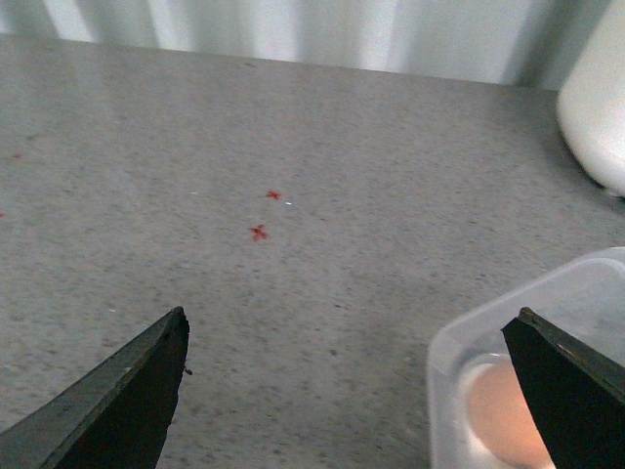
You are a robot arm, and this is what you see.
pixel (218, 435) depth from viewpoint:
196 millimetres
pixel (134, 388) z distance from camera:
73 millimetres
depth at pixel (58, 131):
400 millimetres
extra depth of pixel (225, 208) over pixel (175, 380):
230 millimetres
